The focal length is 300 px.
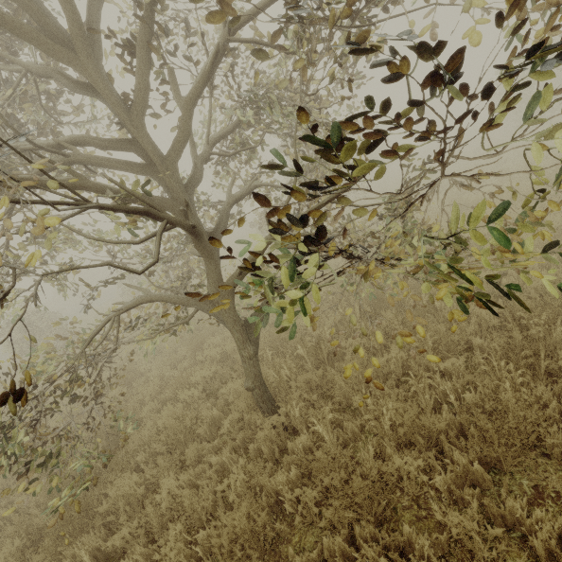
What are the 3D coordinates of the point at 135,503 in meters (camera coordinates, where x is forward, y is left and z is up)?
(4.39, 2.12, -3.24)

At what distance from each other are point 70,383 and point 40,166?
448 cm

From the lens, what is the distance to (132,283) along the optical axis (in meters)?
18.6

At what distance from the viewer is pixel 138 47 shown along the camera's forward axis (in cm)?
328

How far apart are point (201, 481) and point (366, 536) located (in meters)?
2.55

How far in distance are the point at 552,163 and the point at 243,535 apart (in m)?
14.6

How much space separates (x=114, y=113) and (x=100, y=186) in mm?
1082

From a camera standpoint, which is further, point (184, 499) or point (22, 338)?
point (22, 338)

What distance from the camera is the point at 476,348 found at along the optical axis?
4728mm

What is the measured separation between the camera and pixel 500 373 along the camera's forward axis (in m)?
3.78

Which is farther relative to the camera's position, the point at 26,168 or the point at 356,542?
the point at 26,168

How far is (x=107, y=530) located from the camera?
4.54 metres

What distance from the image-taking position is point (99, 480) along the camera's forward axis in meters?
5.01

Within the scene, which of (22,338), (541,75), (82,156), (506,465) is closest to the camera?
(541,75)

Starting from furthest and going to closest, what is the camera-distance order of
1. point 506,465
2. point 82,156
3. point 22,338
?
1. point 22,338
2. point 82,156
3. point 506,465

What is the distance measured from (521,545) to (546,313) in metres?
3.11

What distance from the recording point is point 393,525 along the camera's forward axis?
320cm

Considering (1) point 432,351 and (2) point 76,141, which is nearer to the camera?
(2) point 76,141

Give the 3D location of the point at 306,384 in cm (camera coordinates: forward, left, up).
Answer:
(508, -41, -173)

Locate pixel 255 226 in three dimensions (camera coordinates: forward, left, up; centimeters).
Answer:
(1802, 151, 325)

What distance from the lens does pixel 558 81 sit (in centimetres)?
1979

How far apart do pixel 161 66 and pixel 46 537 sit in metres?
6.21

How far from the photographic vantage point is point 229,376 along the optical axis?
6.97 m
